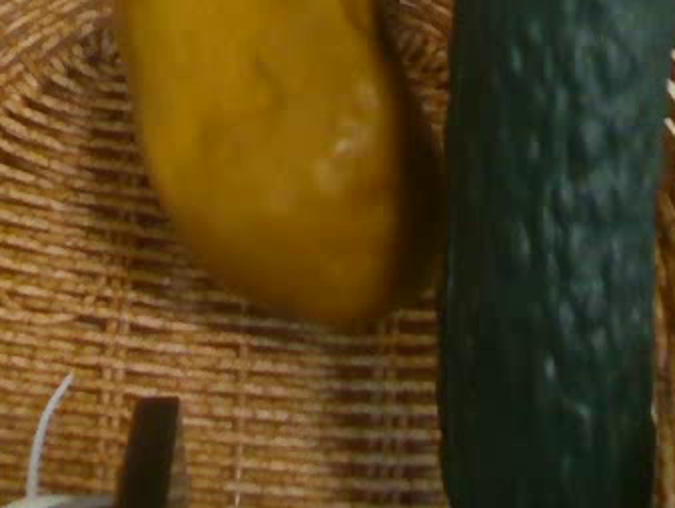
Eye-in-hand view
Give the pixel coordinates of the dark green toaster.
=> Can't see any dark green toaster.
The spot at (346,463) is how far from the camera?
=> 25.7 cm.
